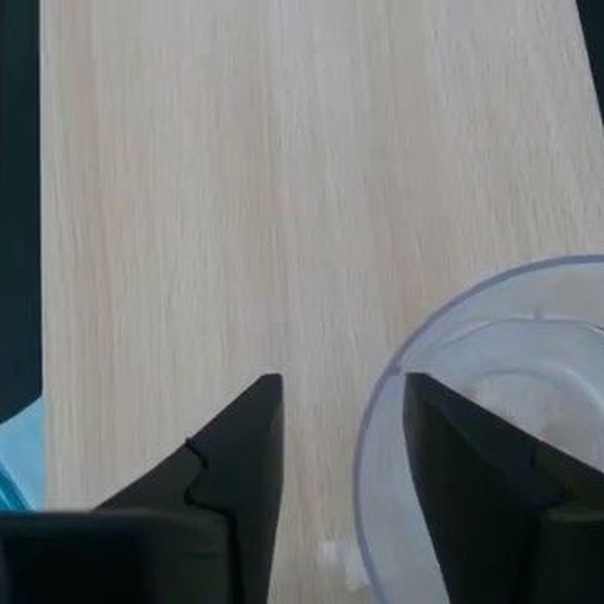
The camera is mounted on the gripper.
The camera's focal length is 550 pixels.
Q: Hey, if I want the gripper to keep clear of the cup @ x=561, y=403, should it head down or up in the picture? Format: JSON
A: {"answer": "up"}
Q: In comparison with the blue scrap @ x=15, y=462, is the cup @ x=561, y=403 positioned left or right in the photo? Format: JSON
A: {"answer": "right"}
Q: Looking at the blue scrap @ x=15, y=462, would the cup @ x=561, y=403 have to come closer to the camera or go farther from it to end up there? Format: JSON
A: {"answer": "farther"}
